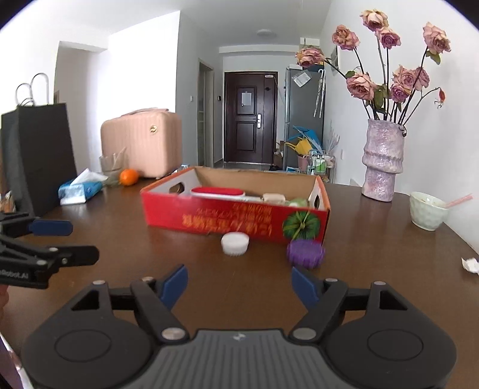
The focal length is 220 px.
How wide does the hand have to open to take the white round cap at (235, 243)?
approx. 42 mm

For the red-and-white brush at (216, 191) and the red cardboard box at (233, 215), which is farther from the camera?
the red-and-white brush

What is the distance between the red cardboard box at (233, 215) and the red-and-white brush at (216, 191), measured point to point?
approx. 176 mm

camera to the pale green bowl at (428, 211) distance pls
approx. 377 mm

